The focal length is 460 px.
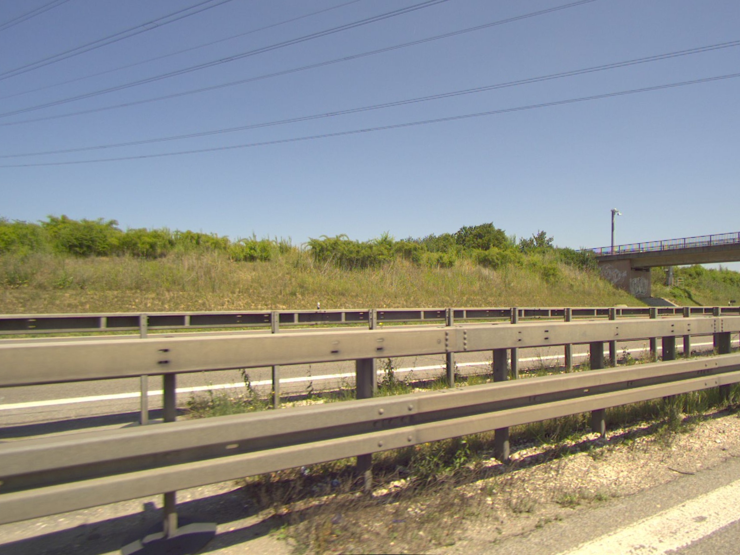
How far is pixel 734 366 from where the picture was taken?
524 centimetres

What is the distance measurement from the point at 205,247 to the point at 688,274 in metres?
66.7

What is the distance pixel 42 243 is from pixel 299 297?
48.4 feet

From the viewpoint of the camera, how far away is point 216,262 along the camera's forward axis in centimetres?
3078

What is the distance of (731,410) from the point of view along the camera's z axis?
18.0ft

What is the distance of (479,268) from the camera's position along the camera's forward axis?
41746 millimetres

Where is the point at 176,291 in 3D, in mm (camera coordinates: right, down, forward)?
(-11118, 761, 26791)

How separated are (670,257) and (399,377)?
51.5 metres

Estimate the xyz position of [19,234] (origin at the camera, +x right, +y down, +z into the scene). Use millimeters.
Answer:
(-19395, -2269, 26087)

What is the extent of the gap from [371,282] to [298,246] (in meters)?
6.10

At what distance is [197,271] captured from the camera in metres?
28.5

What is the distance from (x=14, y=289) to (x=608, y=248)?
6590cm

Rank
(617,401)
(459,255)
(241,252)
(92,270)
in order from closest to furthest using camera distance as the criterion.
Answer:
(617,401) → (92,270) → (241,252) → (459,255)

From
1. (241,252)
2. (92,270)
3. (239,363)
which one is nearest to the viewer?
(239,363)

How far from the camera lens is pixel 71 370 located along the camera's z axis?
2.29 meters

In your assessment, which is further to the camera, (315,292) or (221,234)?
(221,234)

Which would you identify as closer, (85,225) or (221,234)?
(85,225)

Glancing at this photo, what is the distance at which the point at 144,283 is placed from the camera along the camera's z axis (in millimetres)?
26361

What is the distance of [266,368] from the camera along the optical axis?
276 cm

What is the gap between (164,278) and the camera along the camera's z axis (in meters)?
27.4

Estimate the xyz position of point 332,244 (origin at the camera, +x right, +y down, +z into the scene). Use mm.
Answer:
(-2884, -2421, 35289)

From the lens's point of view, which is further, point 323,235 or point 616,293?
point 616,293

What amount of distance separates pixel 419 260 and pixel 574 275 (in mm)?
20423
